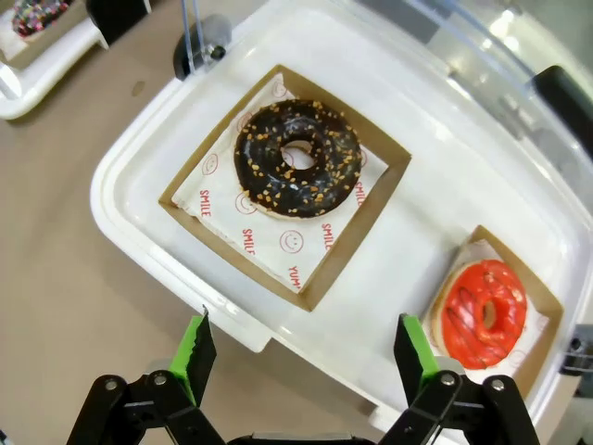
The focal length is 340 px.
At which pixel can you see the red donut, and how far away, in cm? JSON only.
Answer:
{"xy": [484, 312], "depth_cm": 23.8}

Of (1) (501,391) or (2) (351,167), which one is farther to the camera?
(2) (351,167)

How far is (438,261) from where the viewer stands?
269mm

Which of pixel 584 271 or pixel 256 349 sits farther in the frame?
pixel 584 271

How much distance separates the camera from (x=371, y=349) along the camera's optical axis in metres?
0.249

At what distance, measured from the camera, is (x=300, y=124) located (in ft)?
0.767

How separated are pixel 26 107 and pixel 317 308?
0.313 meters

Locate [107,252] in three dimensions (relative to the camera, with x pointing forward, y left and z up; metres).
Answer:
(0.238, 0.150, -0.018)

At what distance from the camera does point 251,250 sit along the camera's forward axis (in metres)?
0.247

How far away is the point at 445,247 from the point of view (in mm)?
272

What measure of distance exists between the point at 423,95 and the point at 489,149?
0.087 meters

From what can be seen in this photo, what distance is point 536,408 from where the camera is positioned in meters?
0.241

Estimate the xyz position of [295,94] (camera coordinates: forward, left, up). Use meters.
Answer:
(0.258, 0.002, 0.110)

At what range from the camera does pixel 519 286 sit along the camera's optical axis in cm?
24.2

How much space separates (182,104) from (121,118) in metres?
0.064

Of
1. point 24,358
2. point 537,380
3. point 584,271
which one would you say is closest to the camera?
point 24,358

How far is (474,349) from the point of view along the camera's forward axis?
0.231m

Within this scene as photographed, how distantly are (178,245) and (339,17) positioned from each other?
0.270 m
